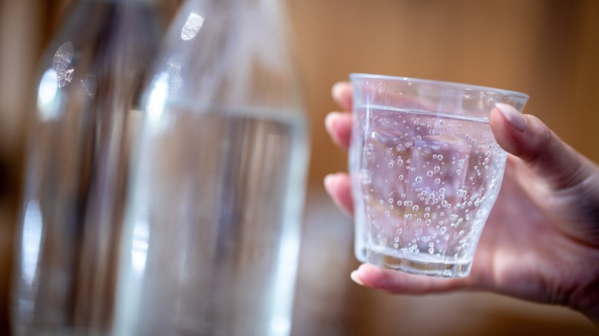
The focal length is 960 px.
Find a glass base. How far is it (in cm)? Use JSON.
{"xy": [421, 265], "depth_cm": 43.5}
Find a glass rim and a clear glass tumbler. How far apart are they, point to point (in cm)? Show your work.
Glass rim: at (438, 83), depth ≈ 41.5 cm
Clear glass tumbler: at (423, 172), depth ≈ 42.4 cm
Gap in the image plane ≈ 3.9 cm
Depth gap = 42.4 - 41.5 = 0.9 cm
Straight-line distance = √(gap in the image plane² + depth gap²) = √(3.9² + 0.9²) = 4.0 cm
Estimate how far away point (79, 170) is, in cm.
57.3
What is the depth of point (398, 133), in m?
0.425
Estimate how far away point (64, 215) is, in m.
0.574
